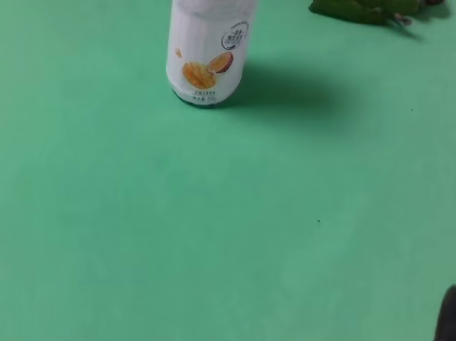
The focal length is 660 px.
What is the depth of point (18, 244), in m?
0.356
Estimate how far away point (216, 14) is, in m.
0.341
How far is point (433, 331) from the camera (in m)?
0.333
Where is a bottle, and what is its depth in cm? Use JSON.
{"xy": [214, 25], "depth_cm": 34.8}
